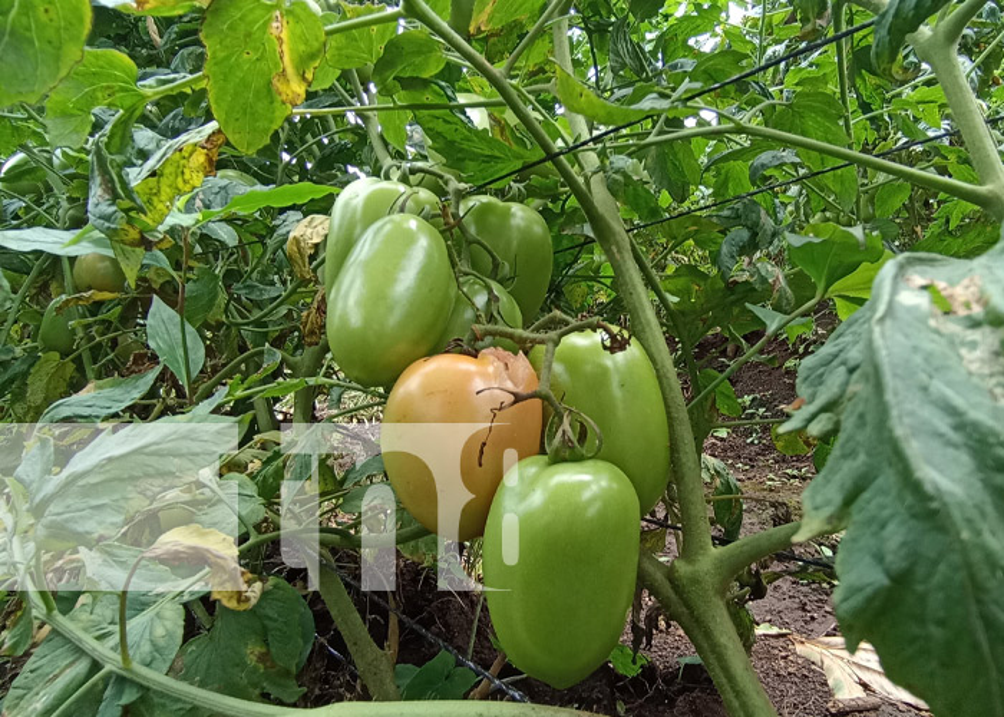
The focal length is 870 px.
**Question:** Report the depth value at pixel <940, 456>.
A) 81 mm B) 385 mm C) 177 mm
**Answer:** C

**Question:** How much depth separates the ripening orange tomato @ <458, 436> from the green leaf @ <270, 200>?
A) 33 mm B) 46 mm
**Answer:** B

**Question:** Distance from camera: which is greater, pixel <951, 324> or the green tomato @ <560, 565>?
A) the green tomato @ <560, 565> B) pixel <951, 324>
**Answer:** A

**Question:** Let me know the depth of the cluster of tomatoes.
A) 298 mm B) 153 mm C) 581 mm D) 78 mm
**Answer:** A

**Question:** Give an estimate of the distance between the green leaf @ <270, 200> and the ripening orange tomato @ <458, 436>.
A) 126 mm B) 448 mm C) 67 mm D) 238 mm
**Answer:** A

